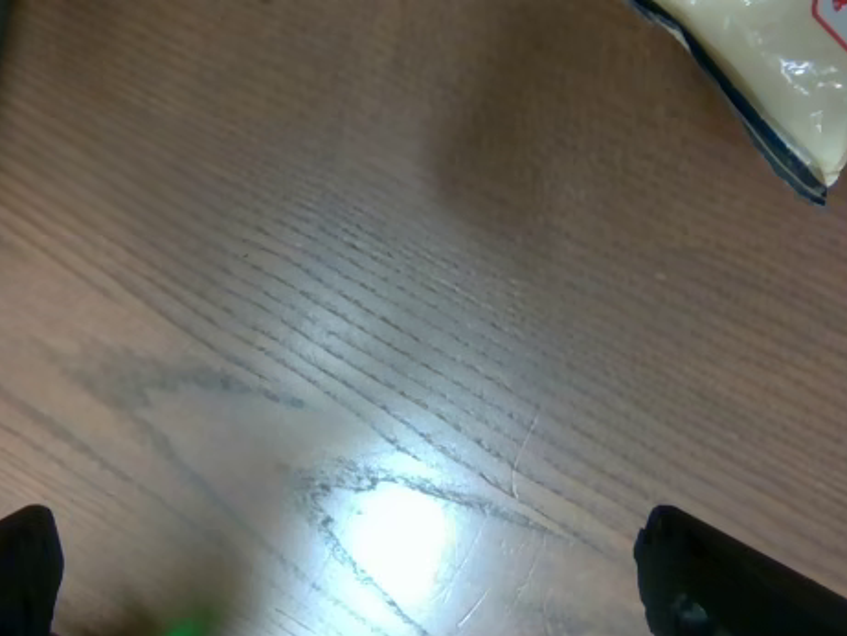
Q1. How far in front of the tool tip does the packet at pixel <813, 63> sit along the gripper's pointing direction, ignoring sideways offset in millimeters? Answer in JSON.
A1. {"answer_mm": 74}

Q2. Move the jaws to point at the packet at pixel <813, 63>: how far each way in millimeters? Answer in JSON. Count right and up as positive.
A2. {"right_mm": 105, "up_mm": 68}

